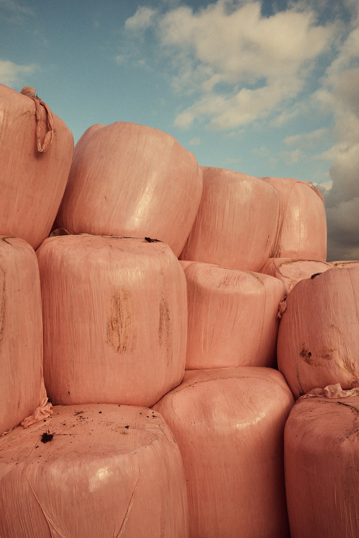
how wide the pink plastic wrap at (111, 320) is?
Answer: approximately 1.25 m
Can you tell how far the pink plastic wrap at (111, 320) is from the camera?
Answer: approximately 3.69 m
